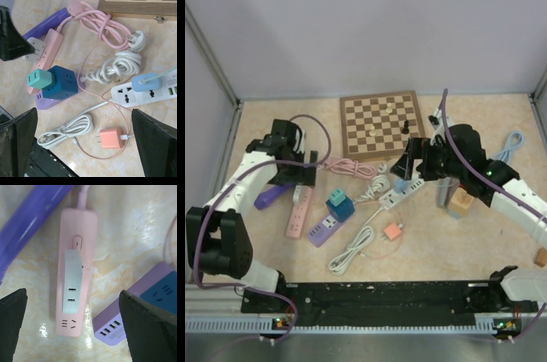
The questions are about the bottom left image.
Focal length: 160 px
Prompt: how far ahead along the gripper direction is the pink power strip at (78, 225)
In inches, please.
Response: 3.1 inches

